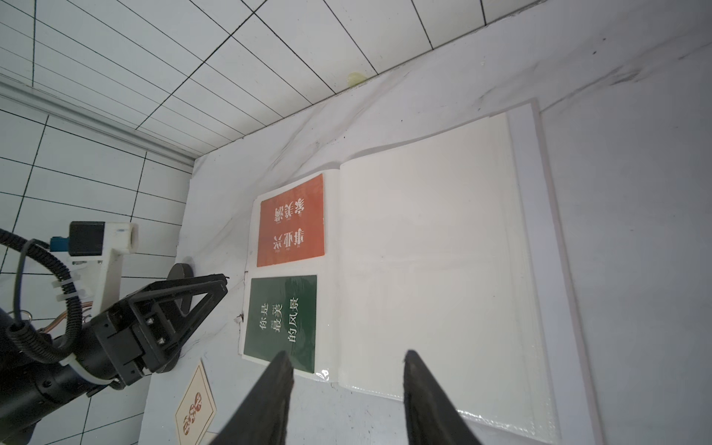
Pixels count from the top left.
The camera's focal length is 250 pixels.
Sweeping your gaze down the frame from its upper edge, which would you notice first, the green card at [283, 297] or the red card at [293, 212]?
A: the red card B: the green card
A: the red card
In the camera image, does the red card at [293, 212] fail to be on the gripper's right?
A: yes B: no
A: yes
